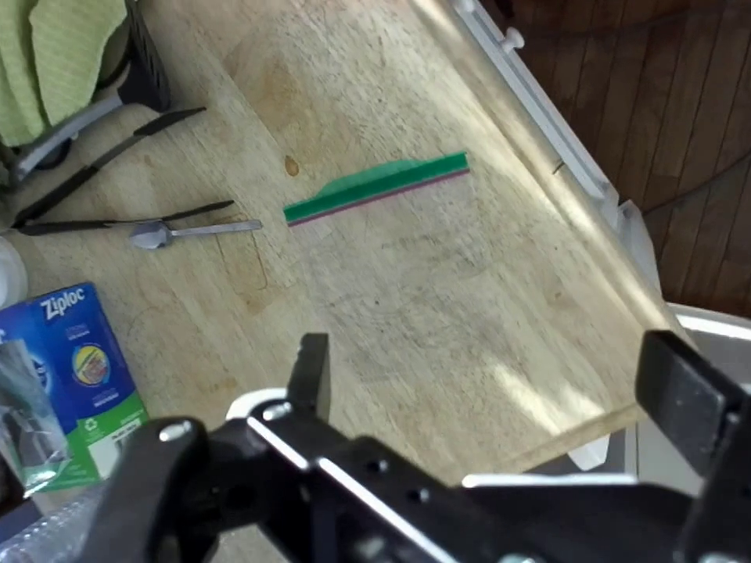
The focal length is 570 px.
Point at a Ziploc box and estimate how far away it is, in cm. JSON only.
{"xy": [84, 367], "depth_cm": 58.8}
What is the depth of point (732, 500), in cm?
8.1
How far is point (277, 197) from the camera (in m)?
0.50
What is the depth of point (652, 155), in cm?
123.4
